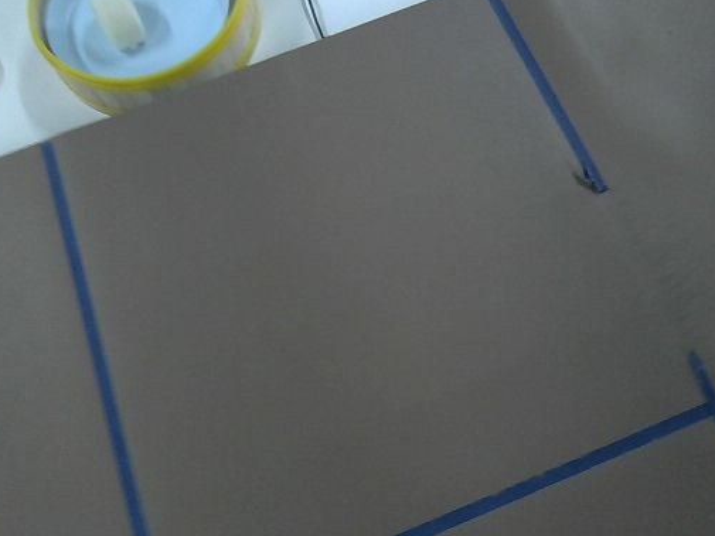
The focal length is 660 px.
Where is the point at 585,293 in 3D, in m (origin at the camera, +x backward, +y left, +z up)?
(-0.465, -0.162, -0.018)

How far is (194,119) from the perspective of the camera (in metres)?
0.50

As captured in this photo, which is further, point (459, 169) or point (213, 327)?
point (459, 169)

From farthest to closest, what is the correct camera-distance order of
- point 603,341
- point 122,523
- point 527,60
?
point 527,60 > point 603,341 > point 122,523

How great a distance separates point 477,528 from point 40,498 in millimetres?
280

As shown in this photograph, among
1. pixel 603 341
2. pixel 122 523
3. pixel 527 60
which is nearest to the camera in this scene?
pixel 122 523

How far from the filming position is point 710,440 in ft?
1.44

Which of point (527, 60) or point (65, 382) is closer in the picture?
point (65, 382)

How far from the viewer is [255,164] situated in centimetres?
48.6

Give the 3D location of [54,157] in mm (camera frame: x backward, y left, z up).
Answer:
(-486, 222, 81)

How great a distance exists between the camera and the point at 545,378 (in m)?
0.45

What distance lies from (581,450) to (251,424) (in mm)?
219

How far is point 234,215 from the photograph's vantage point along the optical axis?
0.47 m

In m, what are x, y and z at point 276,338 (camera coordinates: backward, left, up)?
(-0.451, 0.055, -0.048)

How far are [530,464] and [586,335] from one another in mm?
97

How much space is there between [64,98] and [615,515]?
52.1cm

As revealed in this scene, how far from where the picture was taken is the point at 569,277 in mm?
468

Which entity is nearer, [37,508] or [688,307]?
[37,508]

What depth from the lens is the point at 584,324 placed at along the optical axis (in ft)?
1.50

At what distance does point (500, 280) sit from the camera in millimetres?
466

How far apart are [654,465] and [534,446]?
0.266ft

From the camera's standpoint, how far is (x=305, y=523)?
41.9cm

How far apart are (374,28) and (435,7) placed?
0.05m
